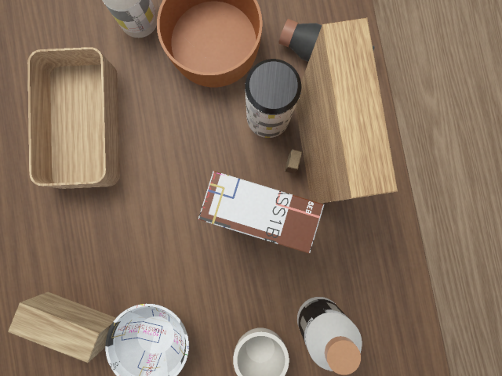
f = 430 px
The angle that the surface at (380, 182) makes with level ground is 0°.
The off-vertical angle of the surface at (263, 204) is 90°.
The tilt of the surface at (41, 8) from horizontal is 0°.
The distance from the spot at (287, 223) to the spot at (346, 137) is 9 centimeters.
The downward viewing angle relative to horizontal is 86°.
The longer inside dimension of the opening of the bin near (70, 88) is 15 centimeters.
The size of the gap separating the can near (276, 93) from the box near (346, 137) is 1 centimeter.
